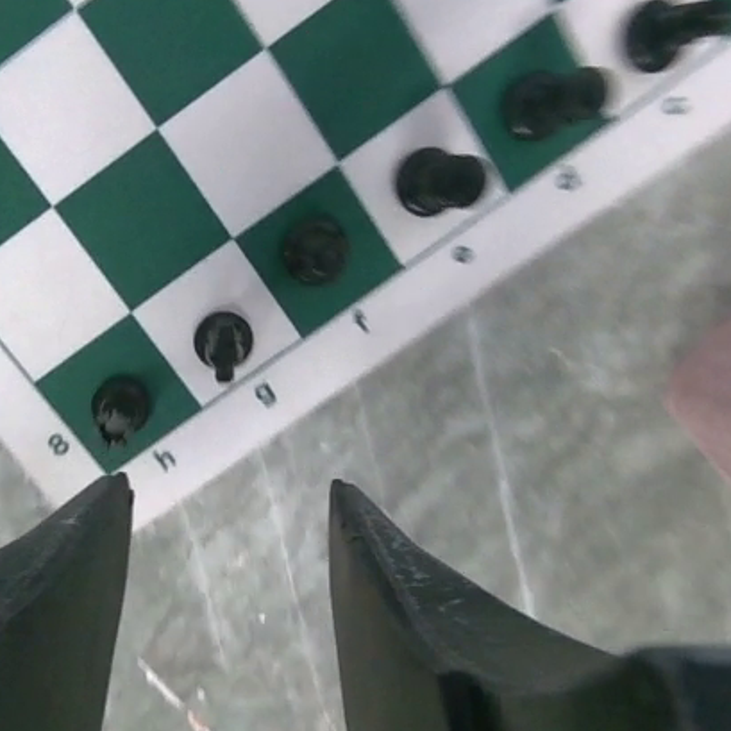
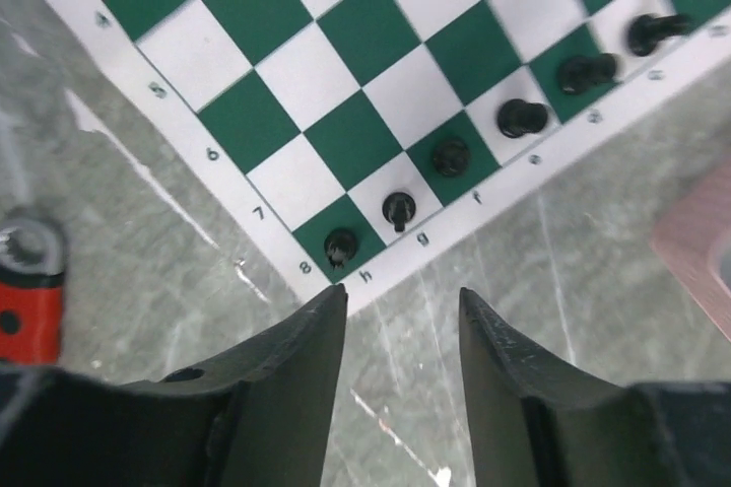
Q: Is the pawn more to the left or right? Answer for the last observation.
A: Right
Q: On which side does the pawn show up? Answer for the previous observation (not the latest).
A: Right
